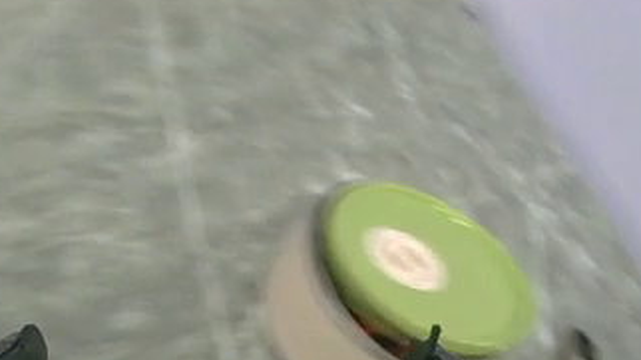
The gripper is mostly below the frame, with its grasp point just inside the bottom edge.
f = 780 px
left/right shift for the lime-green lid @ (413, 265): Right: 83 mm
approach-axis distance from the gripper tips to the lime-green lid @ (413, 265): 167 mm
